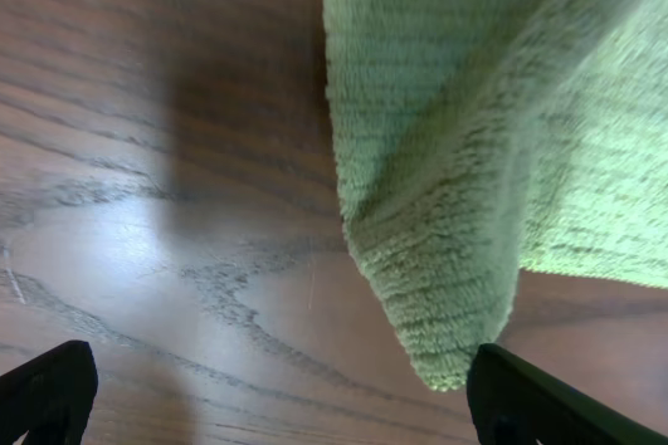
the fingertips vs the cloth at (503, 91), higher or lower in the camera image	lower
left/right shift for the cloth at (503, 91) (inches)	right: 3
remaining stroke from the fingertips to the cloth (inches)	2
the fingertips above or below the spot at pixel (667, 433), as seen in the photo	above
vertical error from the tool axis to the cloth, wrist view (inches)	up: 2
